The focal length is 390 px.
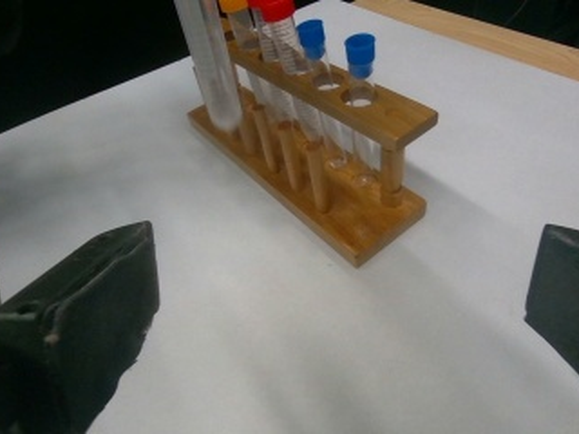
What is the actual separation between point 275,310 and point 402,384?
0.276 feet

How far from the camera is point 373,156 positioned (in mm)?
264

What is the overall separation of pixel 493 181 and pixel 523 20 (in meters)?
1.373

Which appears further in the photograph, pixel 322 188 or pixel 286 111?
pixel 286 111

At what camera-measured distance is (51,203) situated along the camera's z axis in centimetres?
35.1

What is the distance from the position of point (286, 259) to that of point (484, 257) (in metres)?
0.127

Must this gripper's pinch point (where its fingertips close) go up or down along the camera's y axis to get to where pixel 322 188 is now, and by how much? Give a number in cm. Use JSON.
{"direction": "up", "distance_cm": 2.5}

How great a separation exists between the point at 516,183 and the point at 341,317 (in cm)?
16.8

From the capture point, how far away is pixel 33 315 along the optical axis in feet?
0.181

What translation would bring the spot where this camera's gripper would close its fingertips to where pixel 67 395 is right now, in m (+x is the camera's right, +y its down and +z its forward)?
(-0.045, 0.020, -0.054)

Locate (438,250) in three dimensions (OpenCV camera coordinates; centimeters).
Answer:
(9.8, 2.2, 25.5)

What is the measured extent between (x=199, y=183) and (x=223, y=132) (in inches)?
2.13

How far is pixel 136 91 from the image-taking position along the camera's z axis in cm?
46.9

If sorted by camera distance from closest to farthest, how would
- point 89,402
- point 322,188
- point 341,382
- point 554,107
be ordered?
1. point 89,402
2. point 341,382
3. point 322,188
4. point 554,107

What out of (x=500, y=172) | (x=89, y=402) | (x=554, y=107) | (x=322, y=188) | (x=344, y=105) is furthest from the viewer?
(x=554, y=107)

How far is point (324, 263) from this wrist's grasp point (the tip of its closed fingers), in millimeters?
153

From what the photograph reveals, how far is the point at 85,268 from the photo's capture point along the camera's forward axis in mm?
66

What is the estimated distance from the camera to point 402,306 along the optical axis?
0.762ft

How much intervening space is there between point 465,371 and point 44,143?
1.455ft

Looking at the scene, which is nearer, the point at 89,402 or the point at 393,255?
the point at 89,402

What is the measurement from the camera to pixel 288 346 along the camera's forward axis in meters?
0.227

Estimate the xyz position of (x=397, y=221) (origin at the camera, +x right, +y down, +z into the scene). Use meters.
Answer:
(0.071, 0.003, 0.258)

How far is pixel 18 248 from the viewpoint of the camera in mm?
318

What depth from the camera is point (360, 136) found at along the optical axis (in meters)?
0.247

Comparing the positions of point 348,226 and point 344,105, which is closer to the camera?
point 344,105

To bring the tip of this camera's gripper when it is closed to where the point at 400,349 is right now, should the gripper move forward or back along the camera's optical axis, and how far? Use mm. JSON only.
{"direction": "forward", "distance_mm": 103}

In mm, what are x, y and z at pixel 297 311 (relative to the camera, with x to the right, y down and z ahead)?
(5, 58, 241)
